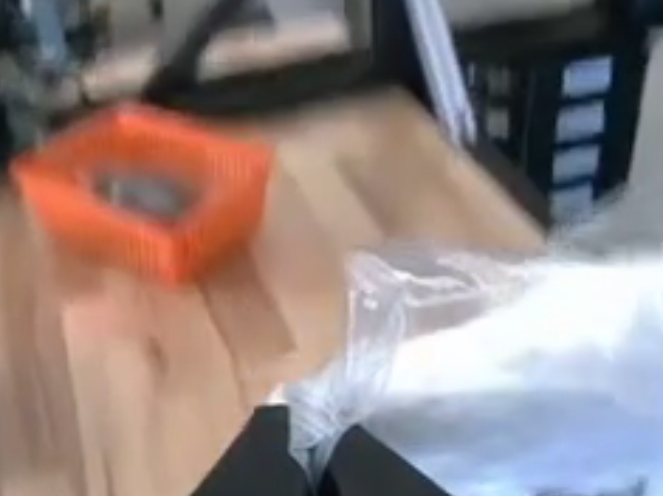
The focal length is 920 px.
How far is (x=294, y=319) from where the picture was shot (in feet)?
1.851

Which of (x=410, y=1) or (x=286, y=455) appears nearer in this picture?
(x=286, y=455)

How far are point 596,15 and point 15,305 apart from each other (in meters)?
0.596

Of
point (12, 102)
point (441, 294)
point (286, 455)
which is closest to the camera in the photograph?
point (286, 455)

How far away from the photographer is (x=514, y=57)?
82.8cm

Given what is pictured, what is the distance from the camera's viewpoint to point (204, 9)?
0.742 metres

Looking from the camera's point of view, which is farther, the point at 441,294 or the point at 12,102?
the point at 12,102

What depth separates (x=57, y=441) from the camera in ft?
1.574

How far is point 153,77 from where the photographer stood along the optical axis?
758 millimetres

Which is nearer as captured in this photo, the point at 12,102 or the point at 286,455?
the point at 286,455

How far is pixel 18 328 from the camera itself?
562mm

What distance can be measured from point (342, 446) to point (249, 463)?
11 millimetres

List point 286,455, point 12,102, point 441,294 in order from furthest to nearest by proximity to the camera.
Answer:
point 12,102
point 441,294
point 286,455

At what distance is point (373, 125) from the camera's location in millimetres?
776

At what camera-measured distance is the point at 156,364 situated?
53.0 centimetres

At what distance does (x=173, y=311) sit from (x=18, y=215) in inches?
7.24

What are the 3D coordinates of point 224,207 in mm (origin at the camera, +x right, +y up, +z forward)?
(-70, 26, 583)

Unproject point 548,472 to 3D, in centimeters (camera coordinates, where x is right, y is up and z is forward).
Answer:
(2.8, -2.9, 12.1)

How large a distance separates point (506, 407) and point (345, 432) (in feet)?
0.096

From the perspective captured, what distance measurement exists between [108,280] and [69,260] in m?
0.042

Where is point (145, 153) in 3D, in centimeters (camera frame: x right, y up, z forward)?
(-13.7, 6.8, 66.2)

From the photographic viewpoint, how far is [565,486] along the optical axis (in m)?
0.122
